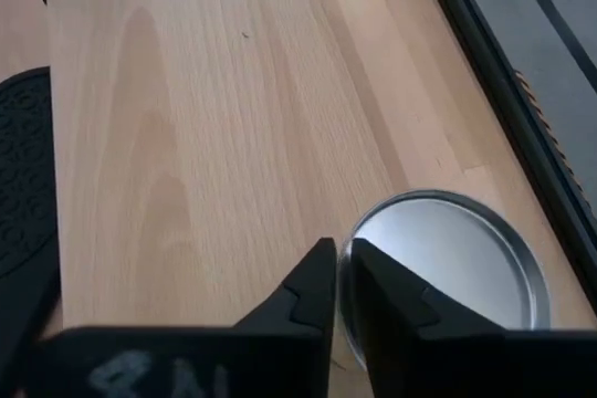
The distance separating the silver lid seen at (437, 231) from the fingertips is 3.6 centimetres.
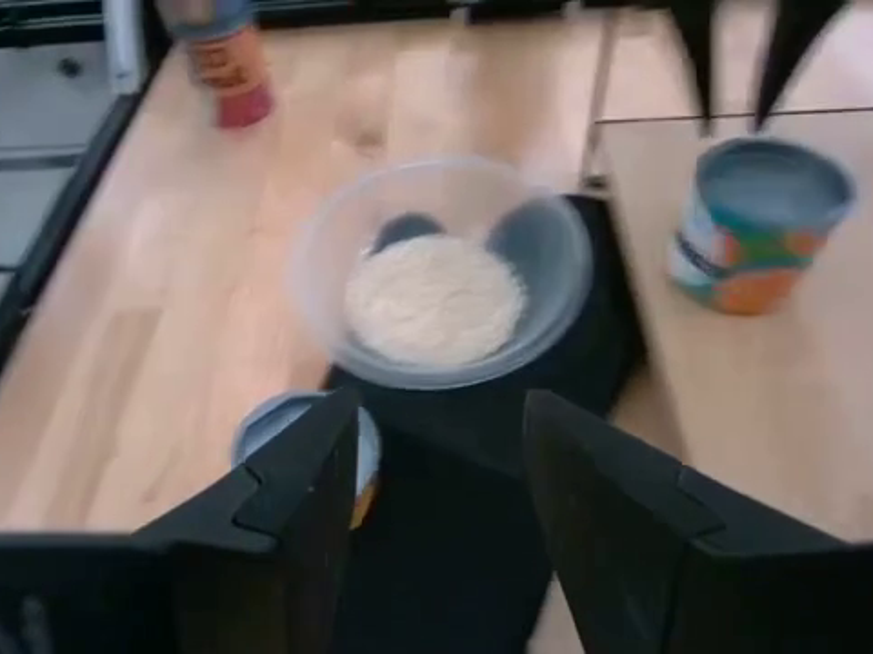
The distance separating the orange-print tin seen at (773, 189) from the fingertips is 24.4 centimetres.
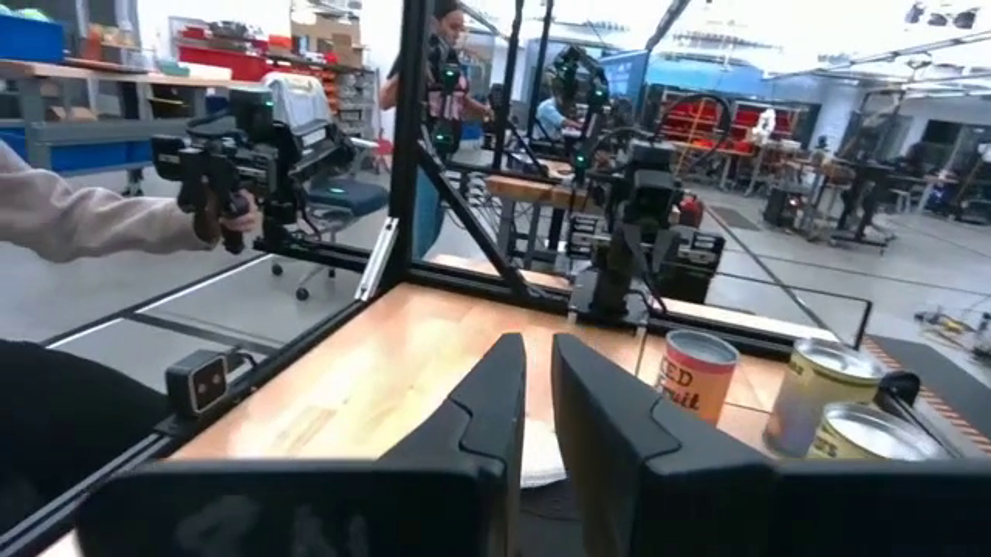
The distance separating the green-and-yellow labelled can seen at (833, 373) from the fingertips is 41.6 centimetres.
